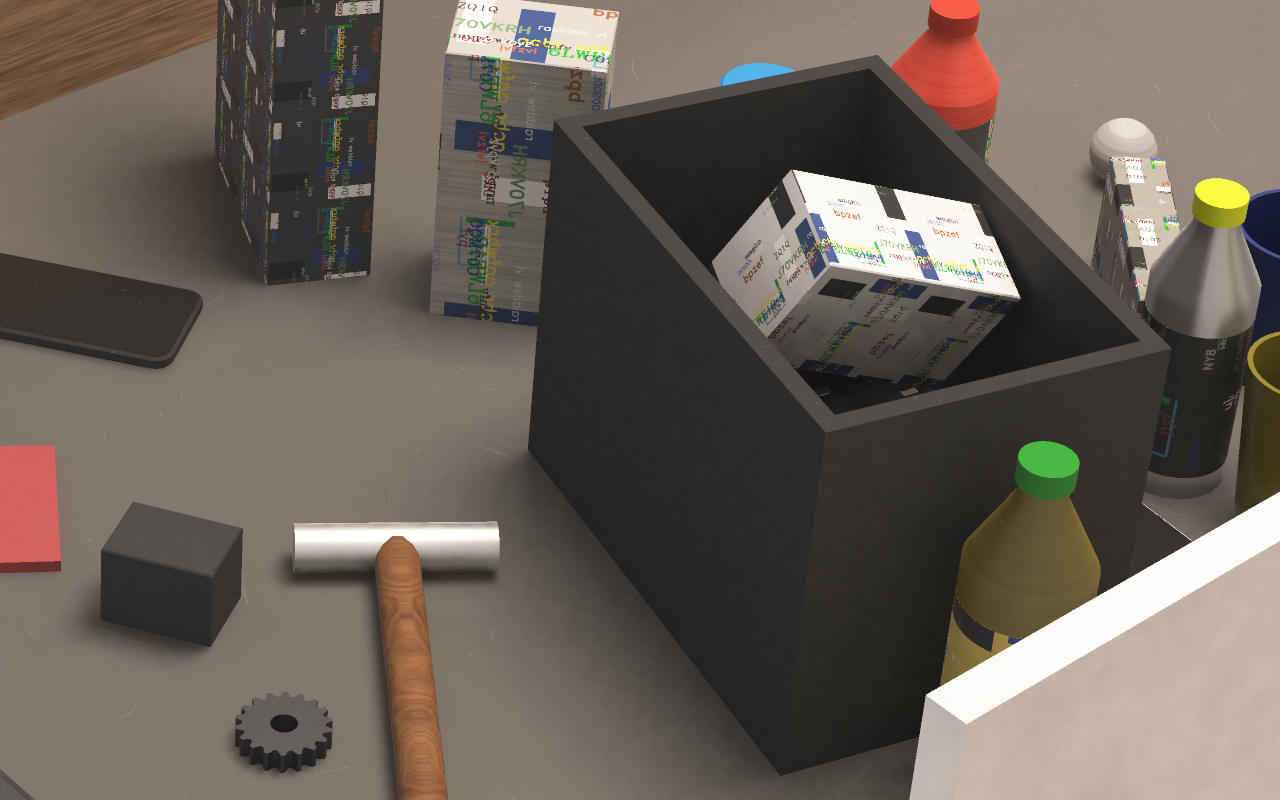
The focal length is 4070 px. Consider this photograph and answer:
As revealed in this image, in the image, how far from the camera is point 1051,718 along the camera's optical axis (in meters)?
1.483

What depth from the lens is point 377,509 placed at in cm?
224.5

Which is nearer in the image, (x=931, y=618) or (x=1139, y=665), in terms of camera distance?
(x=1139, y=665)

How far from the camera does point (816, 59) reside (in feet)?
8.772

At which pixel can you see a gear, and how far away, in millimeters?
[278,719], 2082 millimeters

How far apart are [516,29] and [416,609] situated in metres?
0.373

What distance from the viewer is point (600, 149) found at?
84.75 inches

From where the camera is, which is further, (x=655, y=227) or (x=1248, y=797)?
(x=655, y=227)

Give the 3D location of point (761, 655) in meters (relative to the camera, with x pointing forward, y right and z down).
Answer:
(2.081, 0.062, 0.131)

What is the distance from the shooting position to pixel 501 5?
7.685 feet

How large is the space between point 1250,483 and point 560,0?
2.208ft

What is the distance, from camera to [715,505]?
2093 millimetres

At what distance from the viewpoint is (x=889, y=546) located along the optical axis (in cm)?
203.0

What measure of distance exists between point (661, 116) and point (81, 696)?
17.26 inches

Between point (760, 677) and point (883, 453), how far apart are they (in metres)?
0.162

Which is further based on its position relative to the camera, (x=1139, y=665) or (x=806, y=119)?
(x=806, y=119)

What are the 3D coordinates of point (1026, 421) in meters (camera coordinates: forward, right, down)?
(2.025, 0.193, 0.011)

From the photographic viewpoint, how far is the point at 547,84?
2.302m
